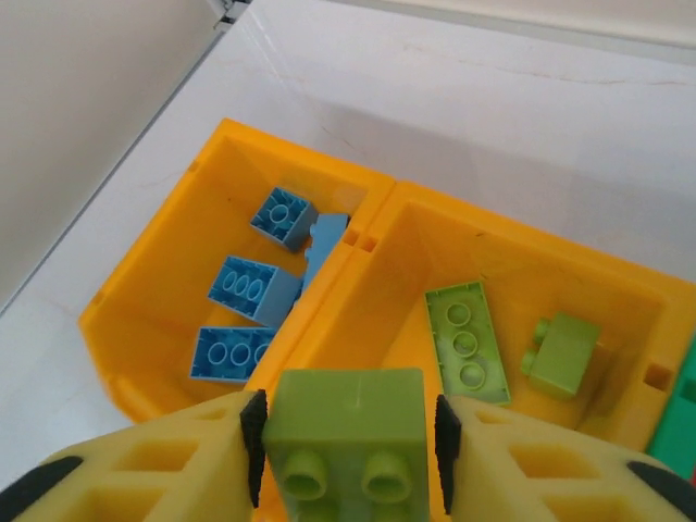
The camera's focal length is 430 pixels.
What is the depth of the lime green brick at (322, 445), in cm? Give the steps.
Actual size ≈ 3.1 cm
Edge pixels: (264, 446), (425, 445)
Size in the image = √((425 - 264)² + (446 - 445)²) = 161 px
Distance from the camera = focal length · actual size / size in the image = 430 · 3.1 / 161 = 8.3 cm
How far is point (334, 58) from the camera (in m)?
0.355
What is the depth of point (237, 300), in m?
0.253
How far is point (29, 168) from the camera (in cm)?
41.3
